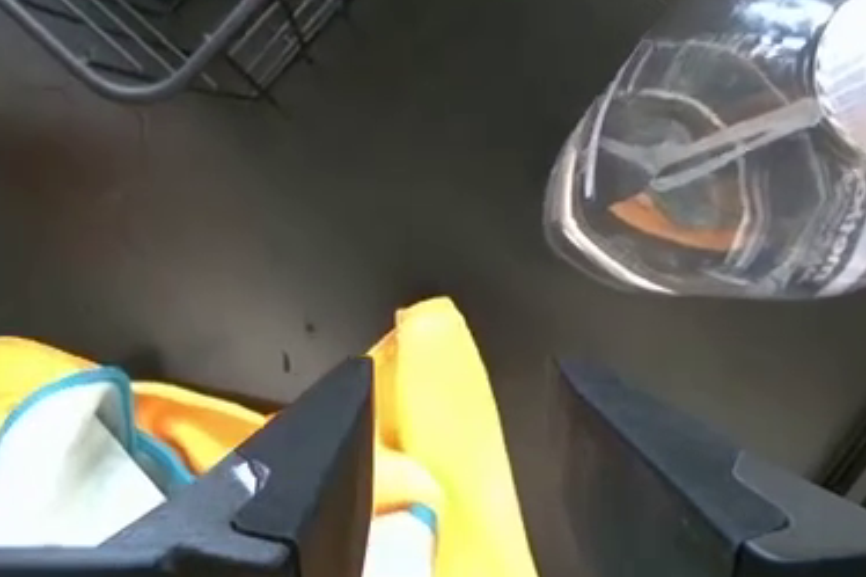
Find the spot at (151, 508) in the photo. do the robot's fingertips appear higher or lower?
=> In the photo, the robot's fingertips appear higher than the spot at (151, 508).
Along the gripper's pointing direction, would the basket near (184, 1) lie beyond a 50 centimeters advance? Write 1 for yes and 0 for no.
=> 0
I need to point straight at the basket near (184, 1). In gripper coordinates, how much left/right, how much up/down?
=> Move 11.2 centimeters left and 4.8 centimeters up.
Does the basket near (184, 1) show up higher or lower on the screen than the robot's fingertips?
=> In the image, the basket near (184, 1) appears higher than the robot's fingertips.
